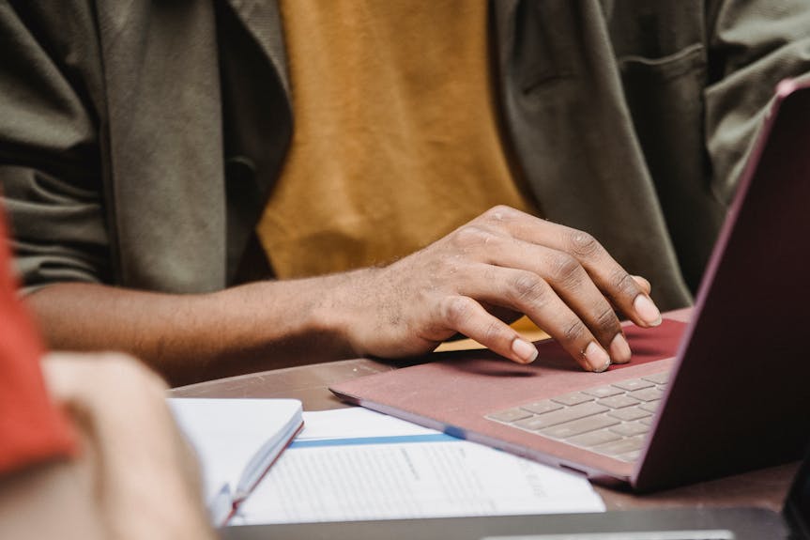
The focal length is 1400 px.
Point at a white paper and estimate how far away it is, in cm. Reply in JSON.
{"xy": [404, 476], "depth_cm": 82.2}
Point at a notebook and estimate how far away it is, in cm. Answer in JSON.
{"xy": [235, 443], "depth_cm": 82.9}
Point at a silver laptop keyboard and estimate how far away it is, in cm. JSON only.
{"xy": [595, 415], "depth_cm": 89.3}
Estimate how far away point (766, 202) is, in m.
0.698
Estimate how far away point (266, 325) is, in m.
1.218
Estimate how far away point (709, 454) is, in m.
0.810
